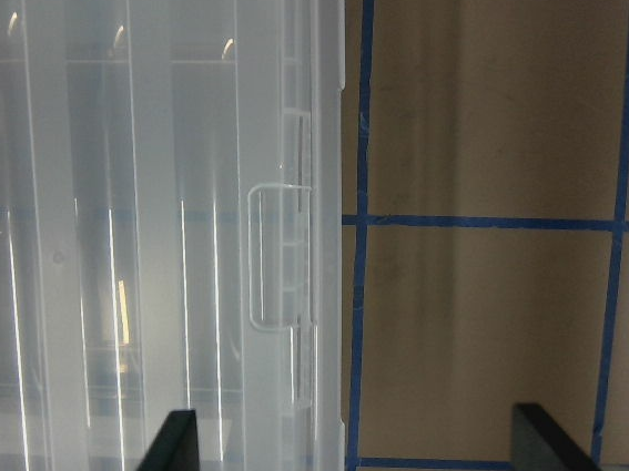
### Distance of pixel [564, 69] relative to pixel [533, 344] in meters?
Roughly 0.250 m in a straight line.

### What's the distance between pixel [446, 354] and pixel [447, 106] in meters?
About 0.228 m, straight-line.

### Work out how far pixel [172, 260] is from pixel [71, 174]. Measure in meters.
That's roughly 0.102 m.

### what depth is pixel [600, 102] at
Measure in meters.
The depth is 0.454 m.

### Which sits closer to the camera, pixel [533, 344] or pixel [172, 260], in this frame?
Pixel [172, 260].

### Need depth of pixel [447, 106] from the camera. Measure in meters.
Its depth is about 0.457 m.

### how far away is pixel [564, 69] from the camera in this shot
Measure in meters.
0.451 m or so.

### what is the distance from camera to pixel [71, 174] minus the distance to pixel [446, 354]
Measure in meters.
Around -0.089 m, I think.

